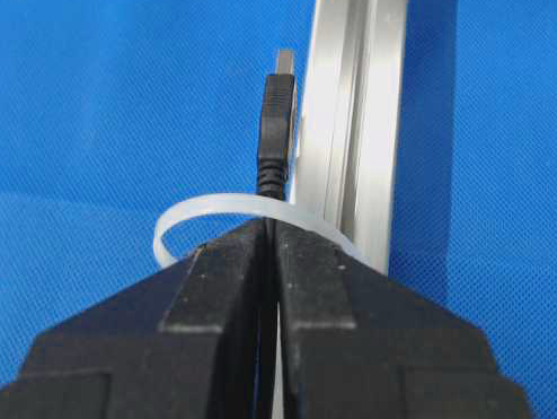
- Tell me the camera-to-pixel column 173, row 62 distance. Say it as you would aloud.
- twenty-six centimetres
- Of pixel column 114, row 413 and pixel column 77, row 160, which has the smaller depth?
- pixel column 114, row 413
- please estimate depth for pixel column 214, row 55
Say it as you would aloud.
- twenty-six centimetres
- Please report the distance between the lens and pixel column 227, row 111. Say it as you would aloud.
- twenty-five centimetres
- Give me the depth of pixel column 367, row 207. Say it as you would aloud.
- twenty-one centimetres
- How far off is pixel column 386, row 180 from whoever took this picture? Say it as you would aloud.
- twenty-one centimetres
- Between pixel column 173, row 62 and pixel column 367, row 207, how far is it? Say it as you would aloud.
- ten centimetres
